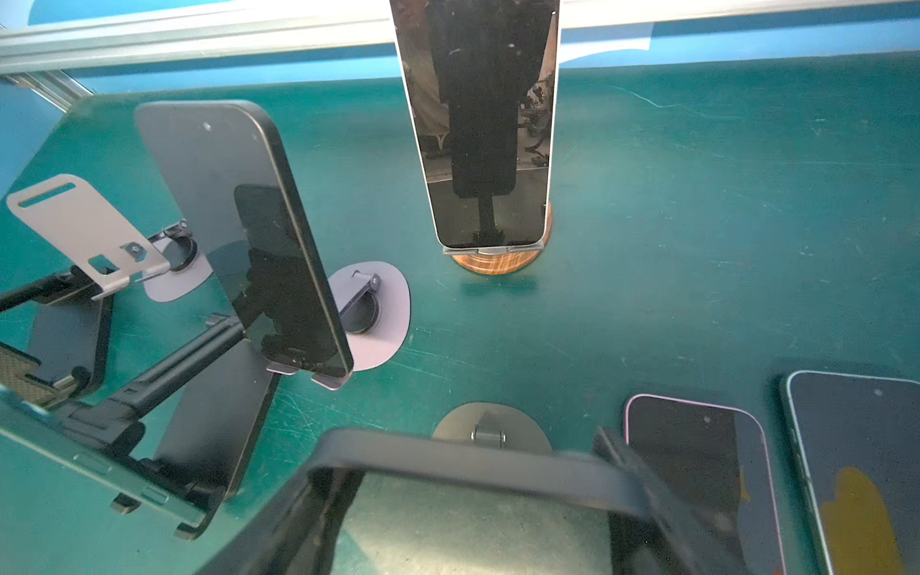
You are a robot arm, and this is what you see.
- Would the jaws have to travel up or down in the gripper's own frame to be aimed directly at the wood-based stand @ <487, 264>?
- down
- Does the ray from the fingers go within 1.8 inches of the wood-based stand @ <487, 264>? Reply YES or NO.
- YES
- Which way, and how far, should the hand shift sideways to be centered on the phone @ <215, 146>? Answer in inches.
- 3.9 inches to the left
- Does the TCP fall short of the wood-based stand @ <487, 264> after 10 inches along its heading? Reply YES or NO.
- NO
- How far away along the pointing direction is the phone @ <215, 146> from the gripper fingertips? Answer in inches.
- roughly 3.0 inches
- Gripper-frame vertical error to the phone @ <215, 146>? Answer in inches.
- 2.7 inches up
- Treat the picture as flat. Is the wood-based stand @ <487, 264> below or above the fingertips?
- above
